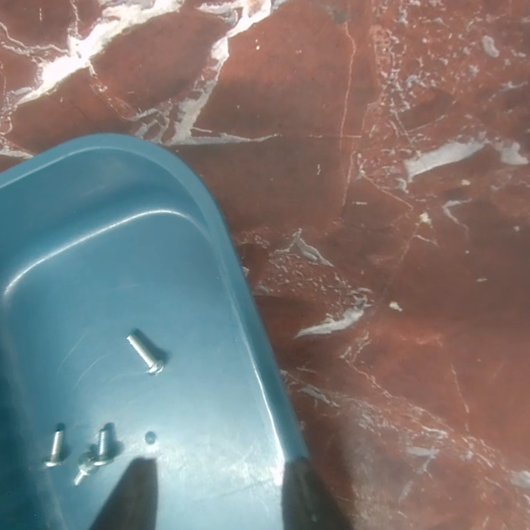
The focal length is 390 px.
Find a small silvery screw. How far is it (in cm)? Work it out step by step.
Position in the image: (155, 363)
Edge pixels: (129, 335), (160, 371)
Size in pixels = sqrt((160 - 129)^2 + (371 - 335)^2) = 48 px
Real size: about 2.4 cm
Distance = focal length * real size / size in pixels = 390 * 2.4 / 48 = 19.5 cm
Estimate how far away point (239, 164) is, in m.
0.199
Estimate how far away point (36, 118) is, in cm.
22.5
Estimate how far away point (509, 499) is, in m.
0.169
